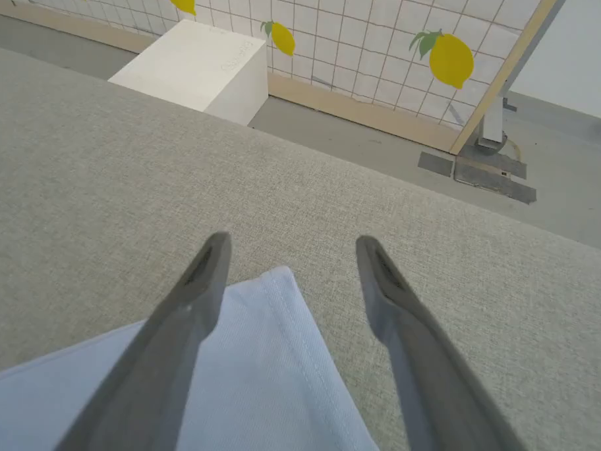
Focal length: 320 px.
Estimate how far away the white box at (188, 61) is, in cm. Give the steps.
Real size ≈ 28.3 cm
Opposite edges: (146, 48), (268, 87)
Apparent size = √((268 − 146)² + (87 − 48)²) = 128 px
Depth = focal length × real size / apparent size = 320 × 28.3 / 128 = 70.8 cm
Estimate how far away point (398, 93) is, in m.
0.679
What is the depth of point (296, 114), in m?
0.814
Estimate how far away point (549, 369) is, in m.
0.159
